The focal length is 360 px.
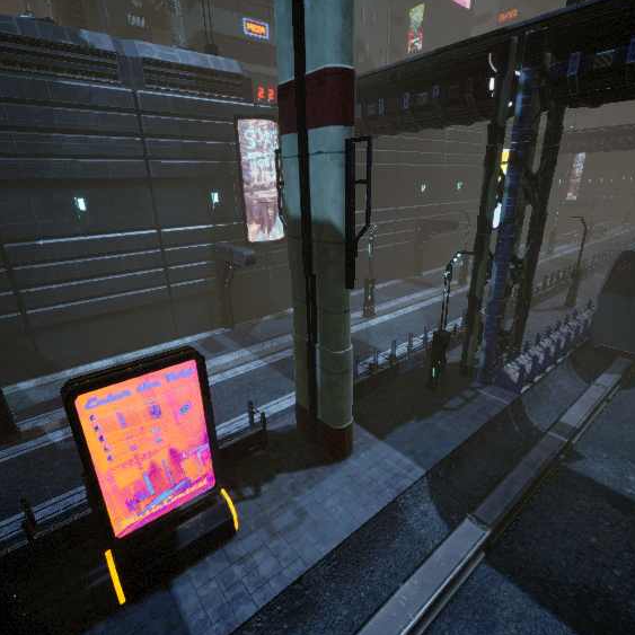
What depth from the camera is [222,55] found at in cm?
2677

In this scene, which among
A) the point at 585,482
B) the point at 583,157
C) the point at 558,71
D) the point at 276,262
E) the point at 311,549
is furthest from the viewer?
the point at 583,157

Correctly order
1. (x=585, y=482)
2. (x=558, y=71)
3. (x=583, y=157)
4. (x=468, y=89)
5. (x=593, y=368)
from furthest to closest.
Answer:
(x=583, y=157)
(x=593, y=368)
(x=468, y=89)
(x=585, y=482)
(x=558, y=71)

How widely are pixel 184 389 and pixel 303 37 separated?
42.0 ft

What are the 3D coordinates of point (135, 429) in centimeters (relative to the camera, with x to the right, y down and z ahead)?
(-635, 391, 1280)

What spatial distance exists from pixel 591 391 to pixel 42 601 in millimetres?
18579

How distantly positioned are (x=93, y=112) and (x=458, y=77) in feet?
47.6

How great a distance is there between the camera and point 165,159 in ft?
57.2

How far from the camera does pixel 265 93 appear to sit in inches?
1257

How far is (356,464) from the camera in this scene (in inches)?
428

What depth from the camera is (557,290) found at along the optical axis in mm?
25553

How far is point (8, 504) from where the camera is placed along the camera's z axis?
9936 millimetres

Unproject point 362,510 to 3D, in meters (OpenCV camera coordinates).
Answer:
(1.18, 4.98, 9.36)

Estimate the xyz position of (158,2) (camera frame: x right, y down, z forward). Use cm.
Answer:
(-1134, -2250, 2582)

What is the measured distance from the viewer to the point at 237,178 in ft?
65.2

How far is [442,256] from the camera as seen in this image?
113ft

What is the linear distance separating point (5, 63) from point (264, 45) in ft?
66.9

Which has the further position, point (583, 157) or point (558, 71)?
point (583, 157)

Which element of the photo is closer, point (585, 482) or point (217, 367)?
point (585, 482)

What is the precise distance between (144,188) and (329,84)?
509 inches

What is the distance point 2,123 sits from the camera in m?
13.6

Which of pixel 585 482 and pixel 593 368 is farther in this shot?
pixel 593 368

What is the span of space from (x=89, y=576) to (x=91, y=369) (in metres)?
11.1
